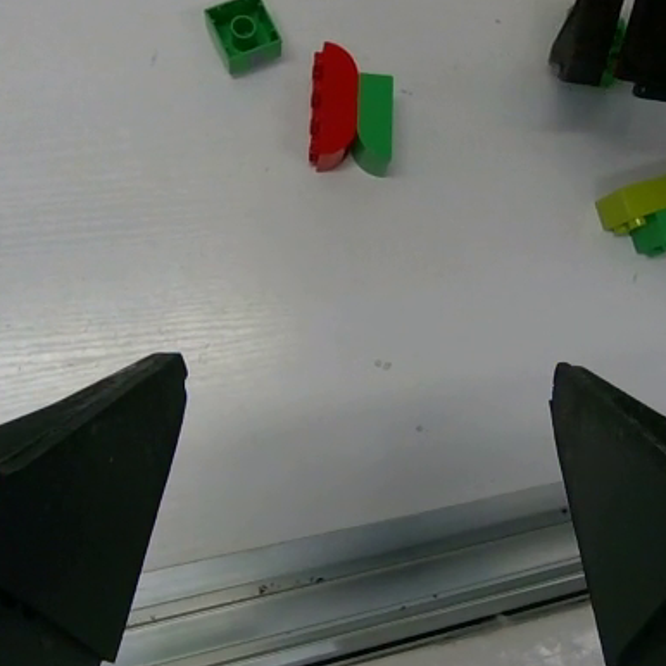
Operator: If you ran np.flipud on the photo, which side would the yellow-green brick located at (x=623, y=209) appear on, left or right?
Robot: right
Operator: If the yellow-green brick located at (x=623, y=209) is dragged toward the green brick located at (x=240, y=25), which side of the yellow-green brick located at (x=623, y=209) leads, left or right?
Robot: left
